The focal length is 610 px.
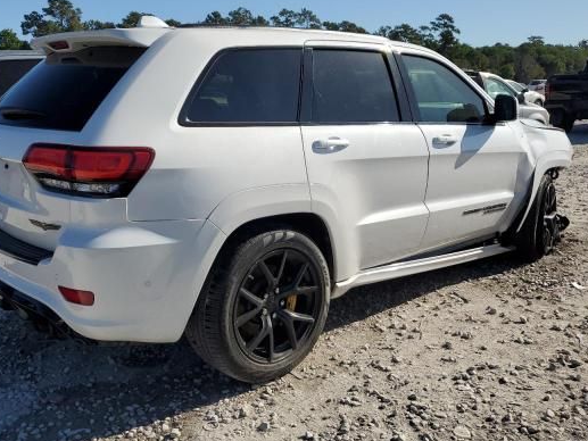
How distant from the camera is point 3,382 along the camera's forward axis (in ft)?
10.9

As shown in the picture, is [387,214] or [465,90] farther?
[465,90]

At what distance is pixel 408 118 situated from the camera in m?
3.92

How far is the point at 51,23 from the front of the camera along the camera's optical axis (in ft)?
153

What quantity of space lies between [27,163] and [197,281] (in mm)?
944

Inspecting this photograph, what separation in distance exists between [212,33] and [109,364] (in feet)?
6.38

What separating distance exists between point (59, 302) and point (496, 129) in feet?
10.8

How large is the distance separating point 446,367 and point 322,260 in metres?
0.95

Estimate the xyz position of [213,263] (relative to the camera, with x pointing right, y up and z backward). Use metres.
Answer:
(-0.39, -0.20, -2.92)

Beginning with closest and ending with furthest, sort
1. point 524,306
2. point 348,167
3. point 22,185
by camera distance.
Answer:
point 22,185 → point 348,167 → point 524,306

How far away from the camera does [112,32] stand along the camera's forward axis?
2938 mm

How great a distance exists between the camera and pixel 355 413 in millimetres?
3057

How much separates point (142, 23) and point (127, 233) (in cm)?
124

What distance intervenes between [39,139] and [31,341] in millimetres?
1561

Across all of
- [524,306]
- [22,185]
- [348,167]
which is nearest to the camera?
[22,185]

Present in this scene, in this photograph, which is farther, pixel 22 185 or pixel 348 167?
pixel 348 167

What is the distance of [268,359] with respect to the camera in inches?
127

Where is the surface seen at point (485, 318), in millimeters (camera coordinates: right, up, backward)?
(1287, -662, -4181)

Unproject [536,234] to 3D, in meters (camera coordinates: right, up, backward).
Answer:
(1.97, -0.11, -5.06)

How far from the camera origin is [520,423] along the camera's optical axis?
116 inches

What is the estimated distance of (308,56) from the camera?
11.3 ft

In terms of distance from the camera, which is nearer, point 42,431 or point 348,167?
point 42,431

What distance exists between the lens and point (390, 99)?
12.6 feet
